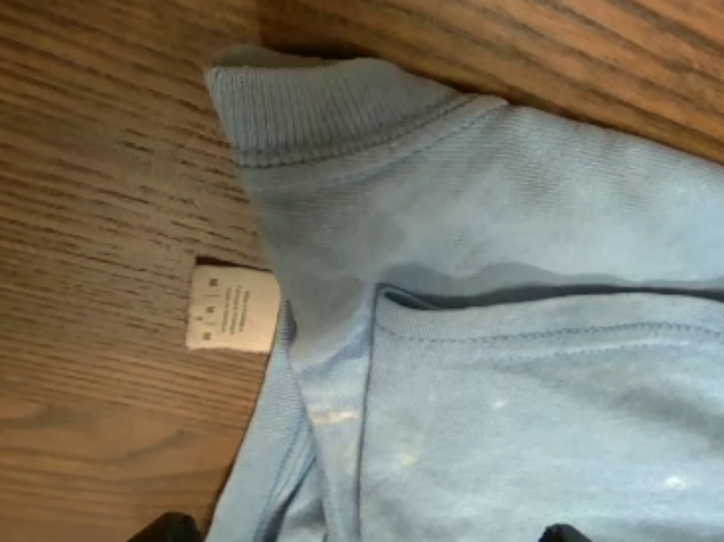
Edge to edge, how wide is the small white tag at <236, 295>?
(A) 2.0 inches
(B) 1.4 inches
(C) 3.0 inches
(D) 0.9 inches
(D) 0.9 inches

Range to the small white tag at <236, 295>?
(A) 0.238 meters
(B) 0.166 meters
(B) 0.166 meters

